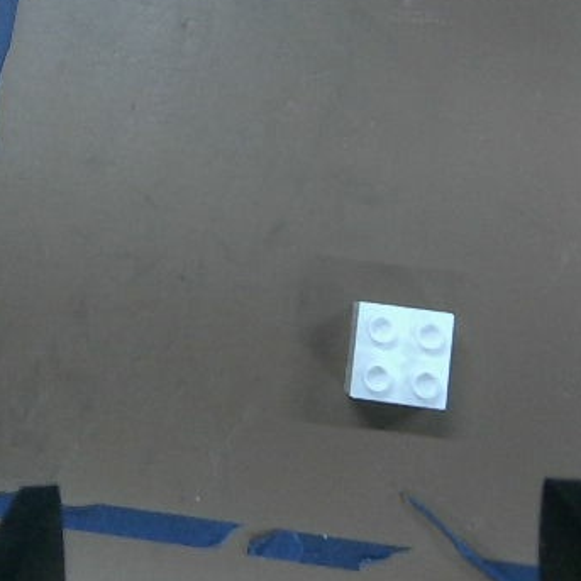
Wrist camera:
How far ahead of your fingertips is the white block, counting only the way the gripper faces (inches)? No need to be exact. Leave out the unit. 4
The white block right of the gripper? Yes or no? Yes.
